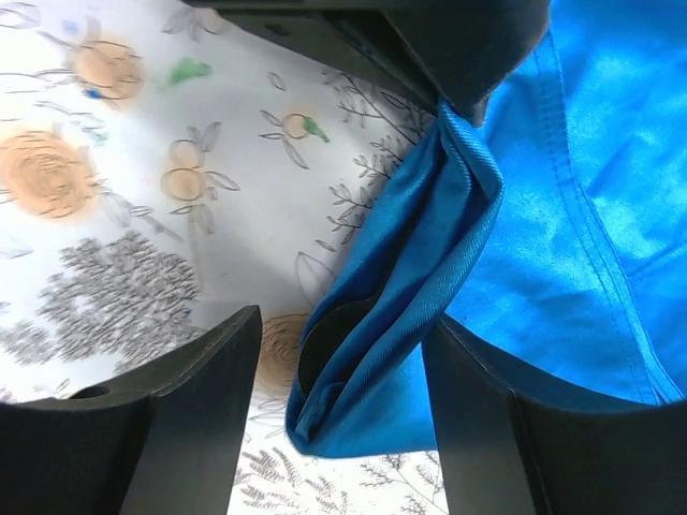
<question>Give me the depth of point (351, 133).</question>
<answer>140 mm</answer>
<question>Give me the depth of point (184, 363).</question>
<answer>92 mm</answer>
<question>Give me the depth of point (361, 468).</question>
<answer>199 mm</answer>
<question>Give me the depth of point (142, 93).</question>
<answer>128 mm</answer>
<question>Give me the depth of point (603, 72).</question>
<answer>141 mm</answer>
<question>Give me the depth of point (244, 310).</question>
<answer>139 mm</answer>
